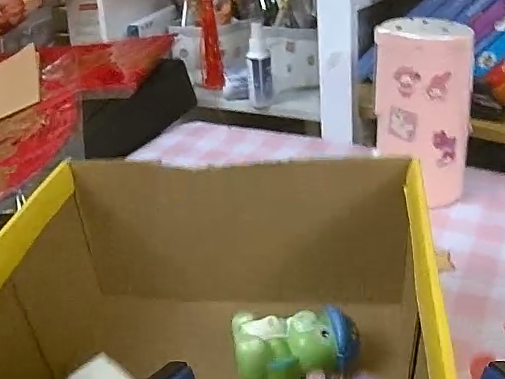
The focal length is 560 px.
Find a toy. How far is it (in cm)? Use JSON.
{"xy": [277, 352], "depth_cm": 31.4}
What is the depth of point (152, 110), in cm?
67.2
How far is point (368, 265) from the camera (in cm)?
37.9
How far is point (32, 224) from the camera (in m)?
0.304
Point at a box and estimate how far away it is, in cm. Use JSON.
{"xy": [128, 261], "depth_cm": 38.9}
